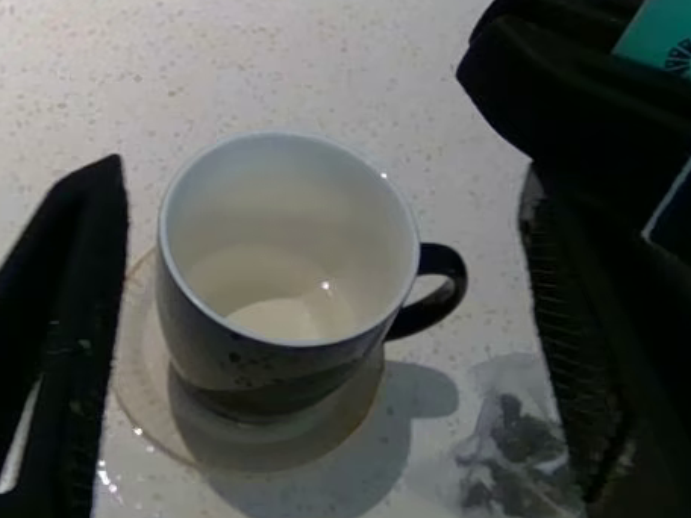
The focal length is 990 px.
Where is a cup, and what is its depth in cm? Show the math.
Position in the image: (297, 256)
Edges: (166, 339), (393, 188)
Apparent span = sqrt((393 - 166)^2 + (339 - 188)^2) = 273 px
True span: about 10.0 cm
Distance from the camera = focal length * true span / apparent span = 990 * 10.0 / 273 = 36.3 cm
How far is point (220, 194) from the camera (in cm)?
36.1
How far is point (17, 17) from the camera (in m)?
0.517
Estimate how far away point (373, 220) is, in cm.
36.4
